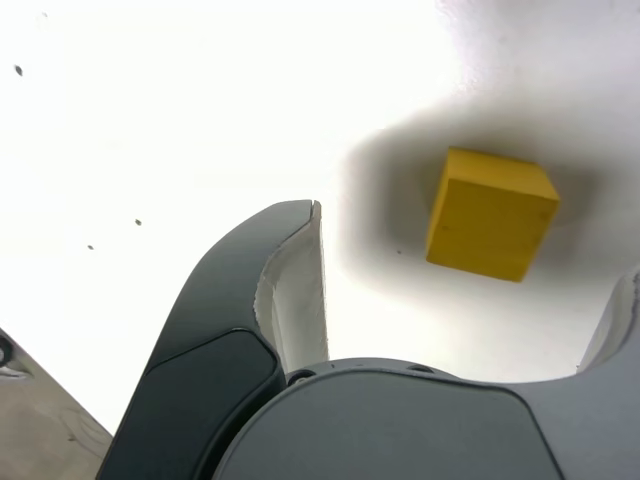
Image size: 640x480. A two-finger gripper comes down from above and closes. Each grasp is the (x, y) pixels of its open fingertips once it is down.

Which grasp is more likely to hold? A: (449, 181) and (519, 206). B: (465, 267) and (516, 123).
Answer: B

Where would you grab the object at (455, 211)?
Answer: [[401, 183], [570, 218]]

